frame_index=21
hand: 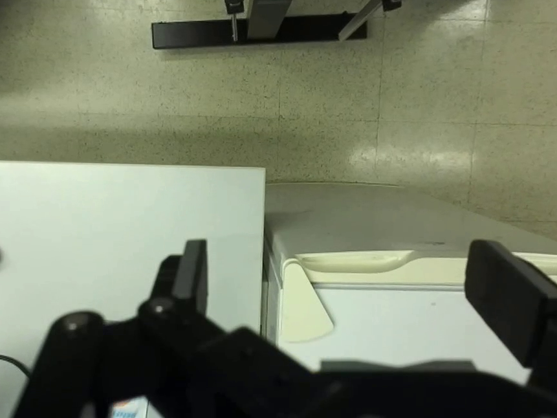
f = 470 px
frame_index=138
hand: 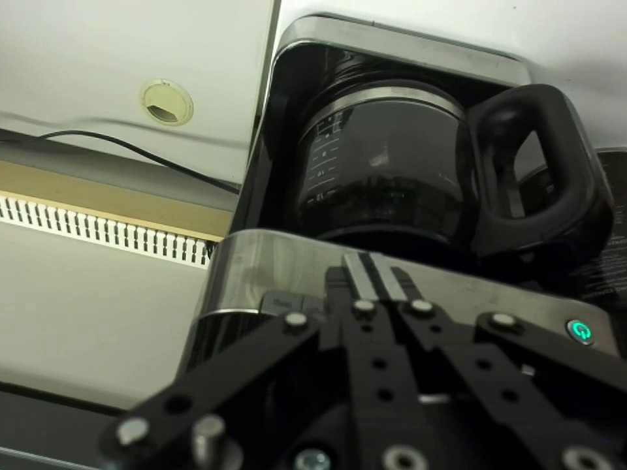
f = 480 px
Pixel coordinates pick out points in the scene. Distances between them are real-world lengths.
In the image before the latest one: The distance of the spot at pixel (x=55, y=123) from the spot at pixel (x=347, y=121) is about 0.95 m.
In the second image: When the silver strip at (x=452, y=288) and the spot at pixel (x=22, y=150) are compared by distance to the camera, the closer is the silver strip at (x=452, y=288).
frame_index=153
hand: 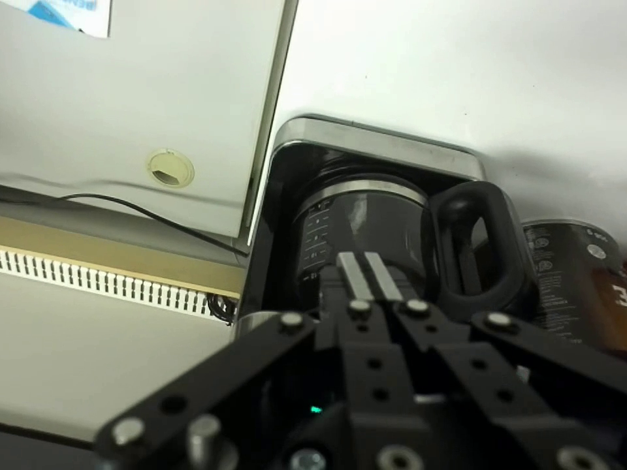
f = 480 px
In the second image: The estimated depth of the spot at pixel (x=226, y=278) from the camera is 0.20 m.
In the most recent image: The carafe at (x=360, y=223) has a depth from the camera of 0.39 m.
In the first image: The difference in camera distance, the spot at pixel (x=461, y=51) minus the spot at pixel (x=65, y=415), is 1.44 m.
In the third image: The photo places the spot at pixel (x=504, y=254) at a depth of 0.35 m.
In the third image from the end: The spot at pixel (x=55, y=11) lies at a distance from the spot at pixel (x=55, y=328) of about 1.64 m.
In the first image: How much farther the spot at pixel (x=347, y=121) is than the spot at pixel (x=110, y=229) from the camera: 0.73 m.
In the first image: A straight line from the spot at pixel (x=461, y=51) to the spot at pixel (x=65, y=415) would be 1.65 m long.
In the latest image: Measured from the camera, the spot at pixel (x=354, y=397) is 0.09 m away.
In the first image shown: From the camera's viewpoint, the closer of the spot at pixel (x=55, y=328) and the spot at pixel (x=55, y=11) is the spot at pixel (x=55, y=328).
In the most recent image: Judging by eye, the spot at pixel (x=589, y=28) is 0.39 m from the camera.
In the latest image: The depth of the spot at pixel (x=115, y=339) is 0.65 m.
